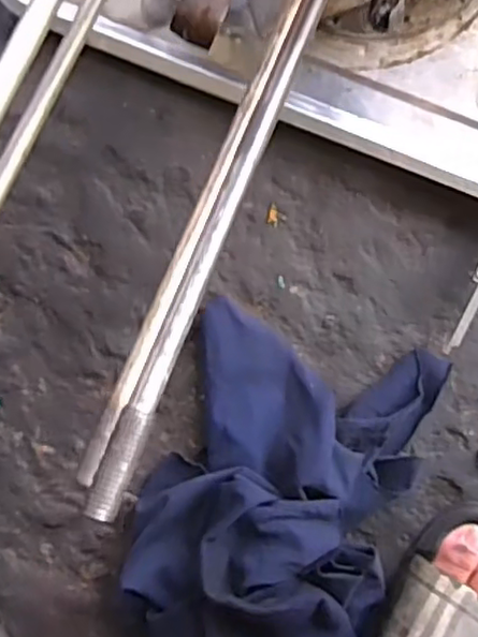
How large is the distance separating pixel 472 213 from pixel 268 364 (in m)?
0.198

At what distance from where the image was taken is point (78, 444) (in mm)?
600

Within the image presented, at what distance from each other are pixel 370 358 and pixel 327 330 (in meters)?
0.041

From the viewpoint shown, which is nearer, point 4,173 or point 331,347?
point 4,173

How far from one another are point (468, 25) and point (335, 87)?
10.7 centimetres

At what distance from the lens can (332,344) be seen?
1.840 ft

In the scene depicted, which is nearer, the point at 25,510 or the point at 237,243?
the point at 237,243

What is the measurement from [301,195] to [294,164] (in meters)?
0.025

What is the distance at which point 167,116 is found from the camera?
1.729 feet

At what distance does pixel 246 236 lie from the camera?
1.792ft

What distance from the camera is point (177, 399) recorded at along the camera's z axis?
22.95 inches

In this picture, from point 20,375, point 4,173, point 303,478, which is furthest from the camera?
point 20,375

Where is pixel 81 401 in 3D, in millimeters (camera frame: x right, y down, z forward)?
(-131, 68, 591)

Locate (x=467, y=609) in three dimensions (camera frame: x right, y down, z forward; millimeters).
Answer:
(175, 221, 534)

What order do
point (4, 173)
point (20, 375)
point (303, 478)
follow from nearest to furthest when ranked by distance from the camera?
point (4, 173), point (303, 478), point (20, 375)

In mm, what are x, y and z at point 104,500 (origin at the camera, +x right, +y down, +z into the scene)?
(-24, 33, 129)

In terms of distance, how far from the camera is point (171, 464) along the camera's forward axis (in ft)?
1.905

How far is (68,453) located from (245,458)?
0.513ft

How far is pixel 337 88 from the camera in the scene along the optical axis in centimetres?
50.6

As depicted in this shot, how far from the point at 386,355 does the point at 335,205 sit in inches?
5.03

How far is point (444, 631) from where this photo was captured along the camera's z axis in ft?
1.740

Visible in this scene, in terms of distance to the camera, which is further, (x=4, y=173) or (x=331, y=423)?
(x=331, y=423)

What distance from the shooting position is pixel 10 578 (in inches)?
24.47
